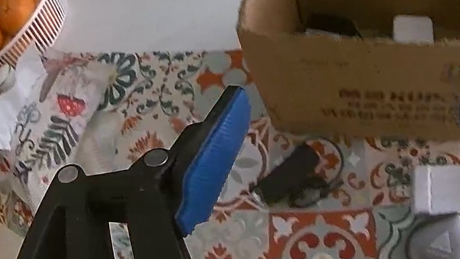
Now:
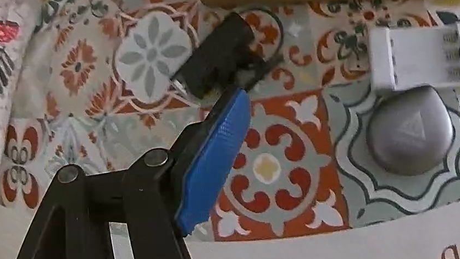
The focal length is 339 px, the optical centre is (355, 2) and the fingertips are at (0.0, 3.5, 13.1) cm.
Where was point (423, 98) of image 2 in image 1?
[451, 221]
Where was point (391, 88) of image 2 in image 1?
[427, 212]
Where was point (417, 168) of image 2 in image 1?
out of view
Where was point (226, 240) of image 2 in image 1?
out of view
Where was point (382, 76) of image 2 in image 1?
[421, 203]
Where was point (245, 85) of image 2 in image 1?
[310, 201]
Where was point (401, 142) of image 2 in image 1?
[431, 253]
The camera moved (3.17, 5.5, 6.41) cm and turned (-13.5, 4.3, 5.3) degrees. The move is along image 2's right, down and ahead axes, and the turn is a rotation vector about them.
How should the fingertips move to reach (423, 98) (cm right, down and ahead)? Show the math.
Same point in image 1: (451, 221)
Lens distortion: too large to triangulate
Estimated depth ≈ 20.3 cm
Right of the camera ≈ 4.3 cm
Down from the camera ≈ 6.0 cm
From the fingertips = (right, down, depth) − fingertips = (4.3, 6.0, 20.3) − (0.0, 3.5, 13.1) = (4.3, 2.5, 7.2) cm
Between the fingers? no
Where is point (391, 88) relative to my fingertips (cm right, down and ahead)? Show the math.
Same point in image 1: (427, 212)
Lens distortion: too large to triangulate
Estimated depth ≈ 21.9 cm
Right of the camera ≈ 2.4 cm
Down from the camera ≈ 5.7 cm
From the fingertips = (right, down, depth) − fingertips = (2.4, 5.7, 21.9) − (0.0, 3.5, 13.1) = (2.4, 2.2, 8.8) cm
Between the fingers? no
